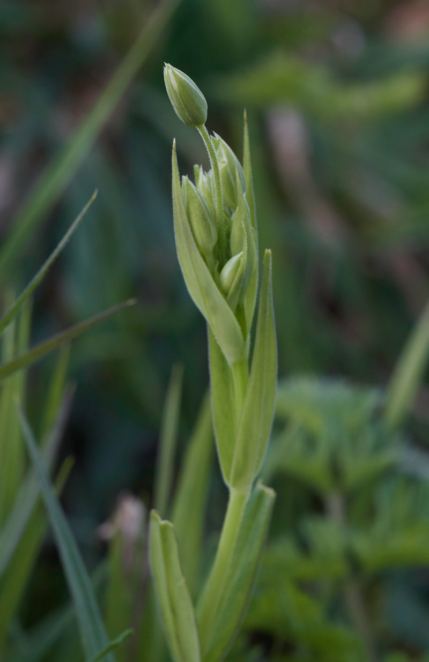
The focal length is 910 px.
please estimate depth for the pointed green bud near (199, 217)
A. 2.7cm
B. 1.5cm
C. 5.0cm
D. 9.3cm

D

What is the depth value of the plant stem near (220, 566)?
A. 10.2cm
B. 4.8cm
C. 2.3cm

A

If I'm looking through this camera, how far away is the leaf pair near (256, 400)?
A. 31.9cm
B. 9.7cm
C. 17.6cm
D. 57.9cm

B

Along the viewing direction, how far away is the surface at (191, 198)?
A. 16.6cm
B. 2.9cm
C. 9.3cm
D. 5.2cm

C

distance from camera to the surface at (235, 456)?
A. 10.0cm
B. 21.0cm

A

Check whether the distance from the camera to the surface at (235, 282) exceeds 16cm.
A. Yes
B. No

B

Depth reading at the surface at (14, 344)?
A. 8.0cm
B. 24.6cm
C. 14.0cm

C

